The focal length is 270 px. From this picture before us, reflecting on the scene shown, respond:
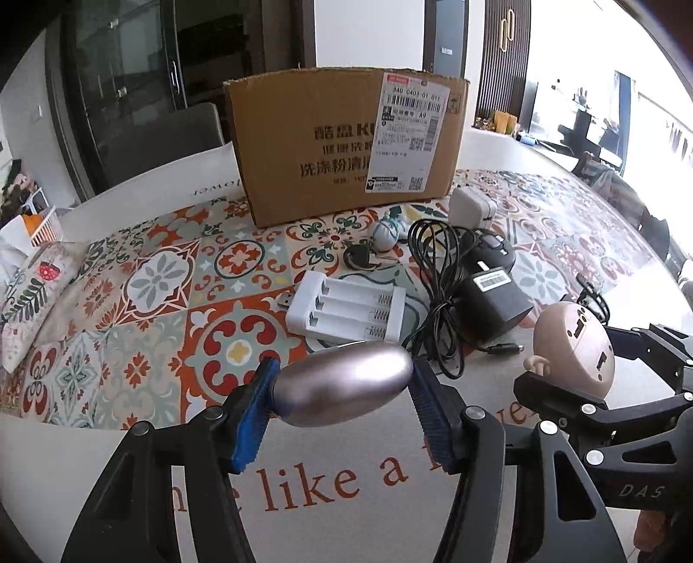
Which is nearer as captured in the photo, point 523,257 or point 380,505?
point 380,505

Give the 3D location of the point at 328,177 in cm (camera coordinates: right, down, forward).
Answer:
(-1.4, -11.0, 23.5)

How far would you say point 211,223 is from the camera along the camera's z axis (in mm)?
276

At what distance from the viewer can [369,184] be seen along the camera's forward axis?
10.05 inches

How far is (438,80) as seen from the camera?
17.8cm

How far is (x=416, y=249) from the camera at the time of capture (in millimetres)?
191

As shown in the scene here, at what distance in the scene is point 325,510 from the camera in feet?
0.349

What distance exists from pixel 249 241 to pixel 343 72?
17.9cm

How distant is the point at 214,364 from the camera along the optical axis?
0.535 ft

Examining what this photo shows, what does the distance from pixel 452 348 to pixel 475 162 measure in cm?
41.2

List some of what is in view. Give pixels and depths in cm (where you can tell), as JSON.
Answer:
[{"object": "black power adapter", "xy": [494, 298], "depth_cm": 15.7}, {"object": "brown cardboard box", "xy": [346, 138], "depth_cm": 20.8}, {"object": "white battery charger", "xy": [346, 310], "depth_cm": 18.6}, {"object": "patterned pouch", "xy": [30, 298]}]

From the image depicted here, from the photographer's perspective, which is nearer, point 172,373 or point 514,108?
point 172,373

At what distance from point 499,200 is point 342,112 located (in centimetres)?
25.5

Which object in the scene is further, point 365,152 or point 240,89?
point 365,152

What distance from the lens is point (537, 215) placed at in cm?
29.4

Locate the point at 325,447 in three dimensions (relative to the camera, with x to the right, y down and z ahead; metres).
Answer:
(-0.010, 0.085, 0.131)

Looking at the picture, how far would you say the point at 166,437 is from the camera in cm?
6.0

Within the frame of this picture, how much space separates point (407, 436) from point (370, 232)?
16.1cm
